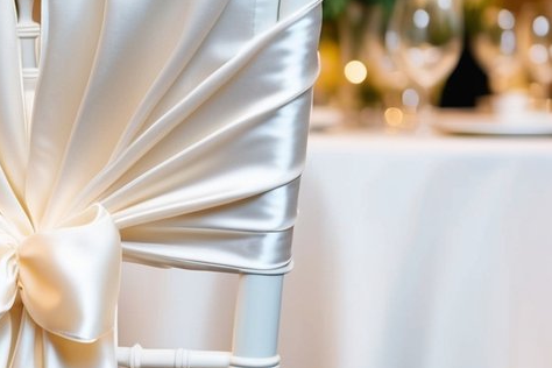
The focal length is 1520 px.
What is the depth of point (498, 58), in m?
2.379
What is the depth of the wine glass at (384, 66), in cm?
233.0
